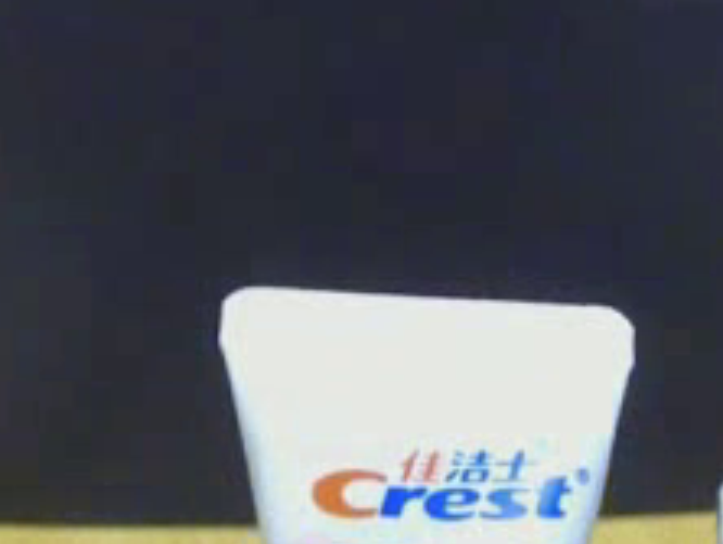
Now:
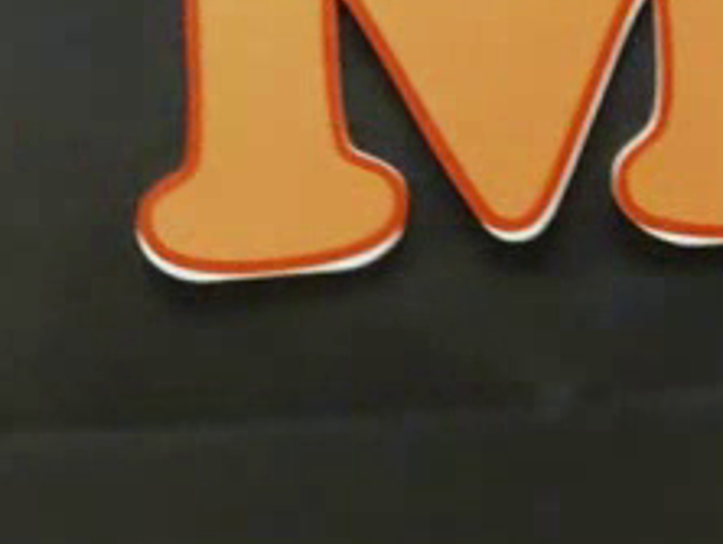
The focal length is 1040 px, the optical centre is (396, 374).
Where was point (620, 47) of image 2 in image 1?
out of view
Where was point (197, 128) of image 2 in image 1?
out of view
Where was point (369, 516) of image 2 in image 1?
[35, 78]
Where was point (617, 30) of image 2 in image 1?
out of view
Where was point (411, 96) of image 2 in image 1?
out of view
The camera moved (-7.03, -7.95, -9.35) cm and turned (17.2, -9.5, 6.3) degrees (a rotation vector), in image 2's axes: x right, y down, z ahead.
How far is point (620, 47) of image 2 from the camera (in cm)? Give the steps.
Same point in image 1: out of view, so can't triangulate
Depth: about 45.7 cm
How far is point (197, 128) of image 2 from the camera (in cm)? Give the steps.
Same point in image 1: out of view, so can't triangulate
Depth: about 46.4 cm
